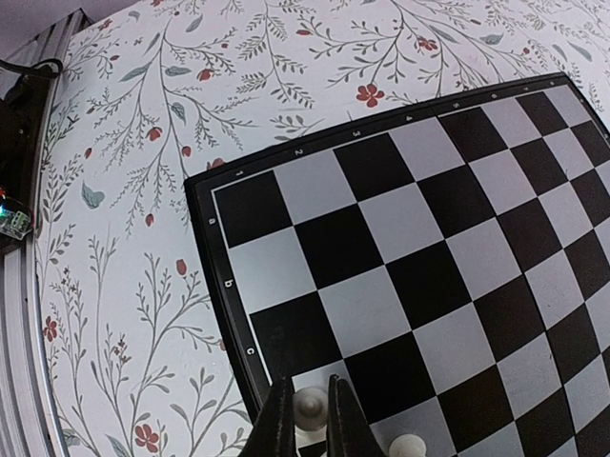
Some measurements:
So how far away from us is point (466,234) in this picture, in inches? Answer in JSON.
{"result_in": 6}
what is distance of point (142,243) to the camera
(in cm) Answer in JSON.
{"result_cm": 17}
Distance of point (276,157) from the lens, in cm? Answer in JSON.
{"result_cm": 16}
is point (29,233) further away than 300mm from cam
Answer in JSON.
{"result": false}
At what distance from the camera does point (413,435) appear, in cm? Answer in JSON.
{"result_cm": 11}
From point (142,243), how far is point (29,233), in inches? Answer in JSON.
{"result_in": 4}
